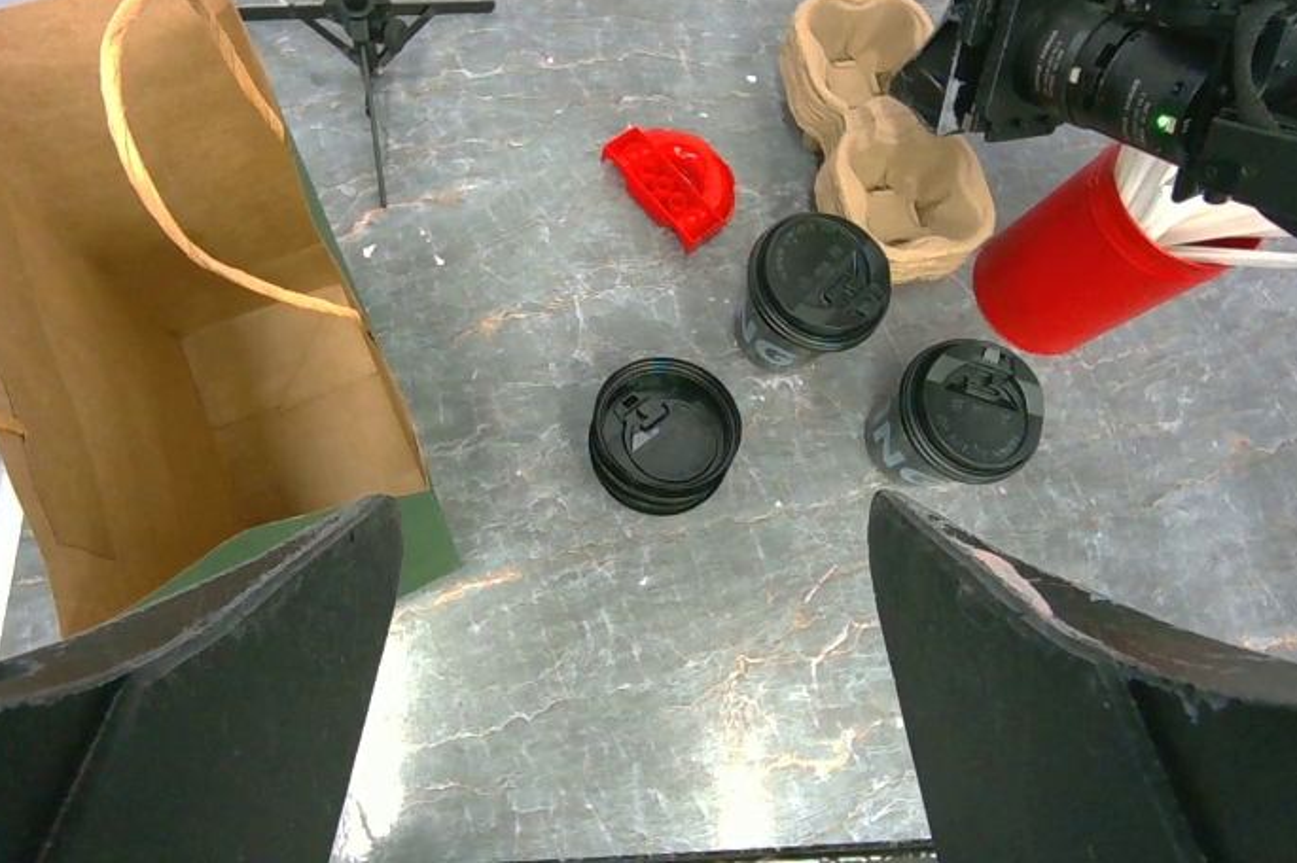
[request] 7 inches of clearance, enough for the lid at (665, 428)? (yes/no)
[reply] Yes.
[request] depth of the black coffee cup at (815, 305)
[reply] 19.1 inches.
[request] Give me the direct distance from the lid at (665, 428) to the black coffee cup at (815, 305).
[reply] 4.7 inches.
